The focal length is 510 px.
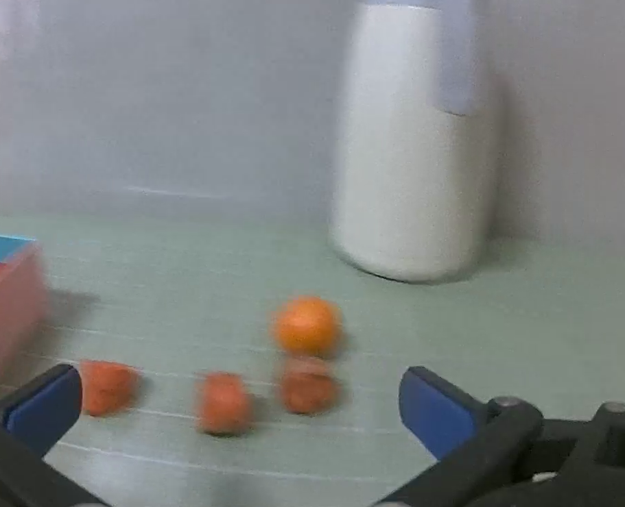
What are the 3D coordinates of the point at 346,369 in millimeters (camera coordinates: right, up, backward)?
(21, -68, -296)

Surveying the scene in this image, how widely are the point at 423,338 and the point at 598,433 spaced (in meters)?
0.26

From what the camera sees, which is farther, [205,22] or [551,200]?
[551,200]

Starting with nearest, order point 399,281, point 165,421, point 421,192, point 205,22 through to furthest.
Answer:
point 165,421 < point 421,192 < point 399,281 < point 205,22

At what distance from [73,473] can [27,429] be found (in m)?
0.14

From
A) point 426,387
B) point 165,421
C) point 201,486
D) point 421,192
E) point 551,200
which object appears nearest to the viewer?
point 426,387

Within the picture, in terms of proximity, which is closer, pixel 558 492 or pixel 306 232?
pixel 558 492

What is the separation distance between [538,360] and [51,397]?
297 mm

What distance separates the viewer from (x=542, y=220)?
0.50m

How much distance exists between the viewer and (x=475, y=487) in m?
0.07

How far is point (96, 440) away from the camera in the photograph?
0.729 ft

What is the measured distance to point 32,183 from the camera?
512 millimetres

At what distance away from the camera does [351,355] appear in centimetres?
31.0

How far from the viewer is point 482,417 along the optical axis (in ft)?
0.32

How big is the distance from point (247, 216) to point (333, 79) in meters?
0.16

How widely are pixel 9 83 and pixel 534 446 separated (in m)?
0.58

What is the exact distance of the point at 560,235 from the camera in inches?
20.01

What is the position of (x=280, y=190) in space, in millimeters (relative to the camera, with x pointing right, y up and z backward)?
(-31, 63, -503)

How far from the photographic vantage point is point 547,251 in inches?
18.76

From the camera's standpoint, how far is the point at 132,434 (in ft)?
0.76

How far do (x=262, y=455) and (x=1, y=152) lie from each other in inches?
18.84

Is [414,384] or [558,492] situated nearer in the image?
[558,492]

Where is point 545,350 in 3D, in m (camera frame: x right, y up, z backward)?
(0.161, -0.065, -0.320)
